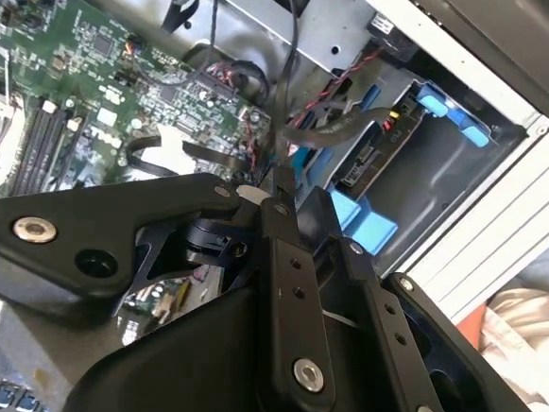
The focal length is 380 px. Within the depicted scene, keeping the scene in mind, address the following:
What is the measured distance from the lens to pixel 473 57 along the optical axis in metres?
0.17

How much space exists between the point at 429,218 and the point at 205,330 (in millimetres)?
197

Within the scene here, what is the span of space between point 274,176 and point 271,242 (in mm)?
52

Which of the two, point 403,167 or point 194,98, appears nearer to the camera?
point 403,167

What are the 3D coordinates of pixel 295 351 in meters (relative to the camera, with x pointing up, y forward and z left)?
(-0.026, 0.067, -0.004)

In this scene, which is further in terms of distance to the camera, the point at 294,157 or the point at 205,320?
the point at 294,157

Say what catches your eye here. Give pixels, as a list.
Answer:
- thin black wire (283, 91)

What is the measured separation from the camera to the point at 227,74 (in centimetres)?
30.2

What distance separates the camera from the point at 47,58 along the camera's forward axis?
29.5 cm

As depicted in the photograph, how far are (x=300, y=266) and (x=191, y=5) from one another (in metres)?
0.24

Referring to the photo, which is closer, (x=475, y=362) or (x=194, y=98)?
(x=475, y=362)

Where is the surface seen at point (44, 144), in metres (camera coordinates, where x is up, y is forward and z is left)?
(0.051, 0.312, 0.190)

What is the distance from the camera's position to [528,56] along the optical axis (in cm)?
16.9

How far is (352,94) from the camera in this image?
9.83 inches

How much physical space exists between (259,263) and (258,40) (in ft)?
0.86

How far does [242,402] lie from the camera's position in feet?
0.20

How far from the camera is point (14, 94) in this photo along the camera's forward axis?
0.31 m

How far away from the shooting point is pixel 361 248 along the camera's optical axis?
0.12 meters
